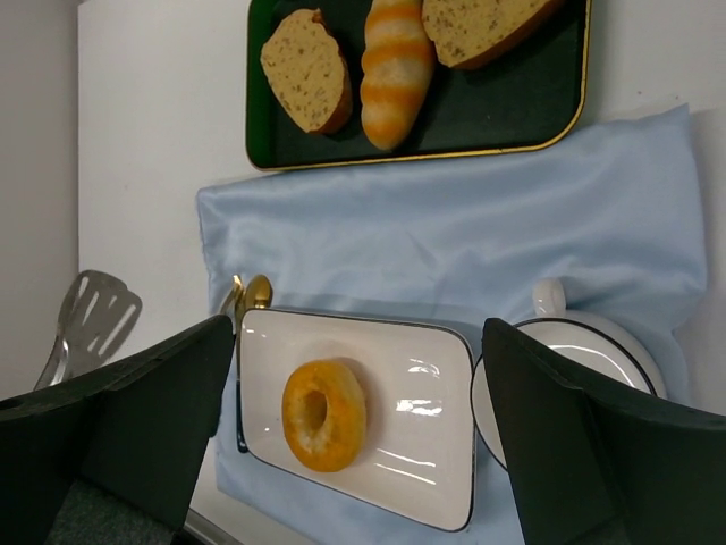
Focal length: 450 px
What's the camera depth reading for the point at <663, 410>?
Answer: About 0.073 metres.
So which is further, the point at <581, 90> or the point at <150, 167>?
Answer: The point at <150, 167>.
How distant is the point at <330, 115> from the point at <581, 90>?
Answer: About 0.195 metres.
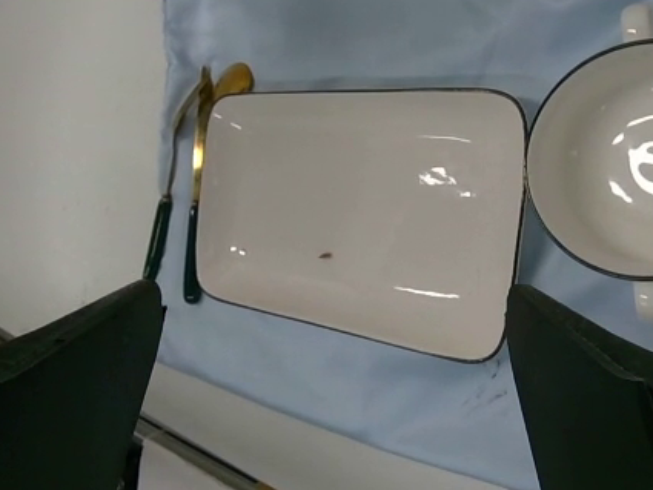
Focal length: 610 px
What's the camera depth reading for the point at <324, 283>?
Answer: About 0.414 metres.
So which is further, the point at <349, 185> or the point at <94, 0>?
Answer: The point at <94, 0>.
How distant is the point at <94, 0> from the point at <16, 171>?
Answer: About 0.224 metres.
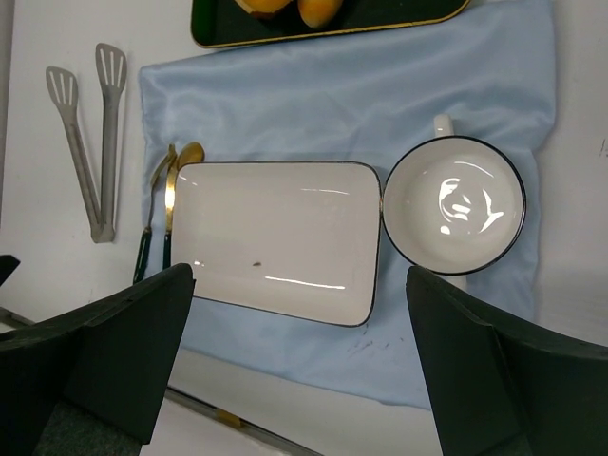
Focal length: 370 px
What's the camera depth reading for the point at <89, 244>?
Answer: About 0.557 metres.
So which is further, the point at <40, 225> or the point at <341, 427>?
Answer: The point at <40, 225>.
How distant is the point at <481, 214> from the point at <341, 427>?
Answer: About 0.254 metres.
